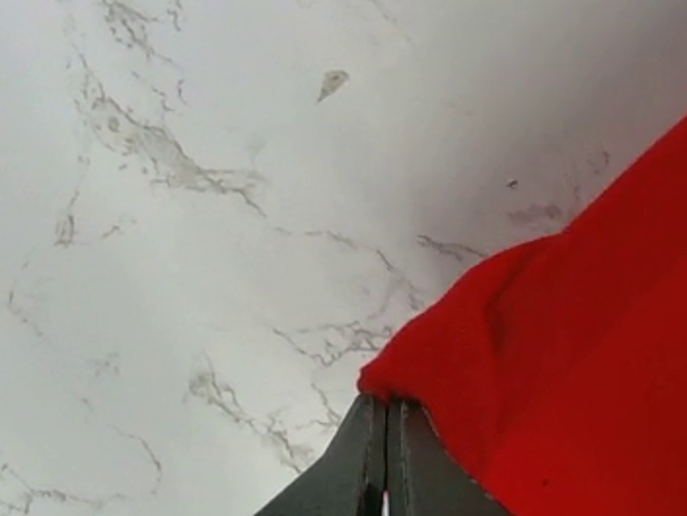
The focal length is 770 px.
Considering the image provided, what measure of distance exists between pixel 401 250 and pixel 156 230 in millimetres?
86

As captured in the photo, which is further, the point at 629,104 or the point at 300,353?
the point at 300,353

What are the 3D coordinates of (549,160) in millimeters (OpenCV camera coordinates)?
(60, -28, 219)

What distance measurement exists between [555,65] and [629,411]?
10.8 cm

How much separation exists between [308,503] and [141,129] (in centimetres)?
19.4

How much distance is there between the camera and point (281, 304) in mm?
254

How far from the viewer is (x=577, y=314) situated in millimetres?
228

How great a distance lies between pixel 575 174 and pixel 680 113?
0.032m

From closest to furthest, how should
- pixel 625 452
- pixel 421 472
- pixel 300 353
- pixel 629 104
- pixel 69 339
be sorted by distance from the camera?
pixel 421 472, pixel 629 104, pixel 625 452, pixel 300 353, pixel 69 339

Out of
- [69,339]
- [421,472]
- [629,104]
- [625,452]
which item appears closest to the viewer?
[421,472]

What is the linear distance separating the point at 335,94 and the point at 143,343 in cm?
11.2

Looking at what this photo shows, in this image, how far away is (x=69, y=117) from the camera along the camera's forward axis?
268mm

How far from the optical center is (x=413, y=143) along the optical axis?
231 millimetres

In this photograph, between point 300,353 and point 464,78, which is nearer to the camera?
point 464,78

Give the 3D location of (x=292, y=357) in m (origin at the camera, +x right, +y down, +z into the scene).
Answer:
(-0.017, 0.033, 0.256)

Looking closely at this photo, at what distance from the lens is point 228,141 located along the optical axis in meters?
0.250

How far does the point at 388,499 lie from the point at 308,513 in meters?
0.014

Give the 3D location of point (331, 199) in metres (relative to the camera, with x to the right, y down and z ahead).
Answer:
(-0.003, -0.018, 0.242)

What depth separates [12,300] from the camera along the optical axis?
0.949ft

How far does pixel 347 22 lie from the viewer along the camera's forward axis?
0.758ft

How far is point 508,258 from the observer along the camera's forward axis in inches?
8.74

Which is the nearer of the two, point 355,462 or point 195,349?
point 355,462

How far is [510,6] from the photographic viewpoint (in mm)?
215
